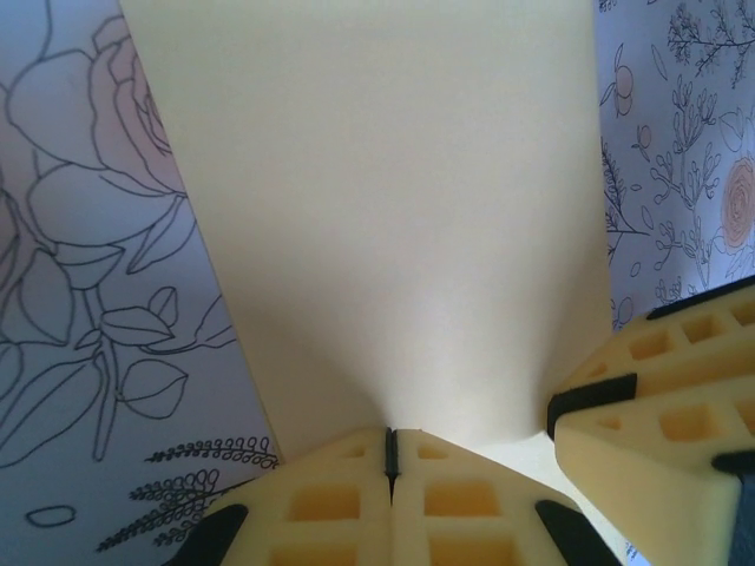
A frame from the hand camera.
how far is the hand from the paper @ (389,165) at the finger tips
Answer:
I estimate 2.3 inches.
